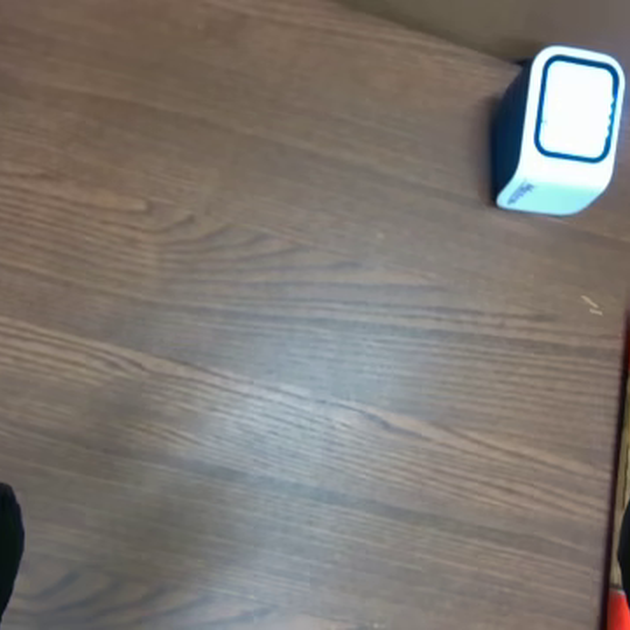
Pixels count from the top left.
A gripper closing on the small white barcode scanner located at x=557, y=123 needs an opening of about 107 mm.
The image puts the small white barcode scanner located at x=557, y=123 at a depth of 478 mm.
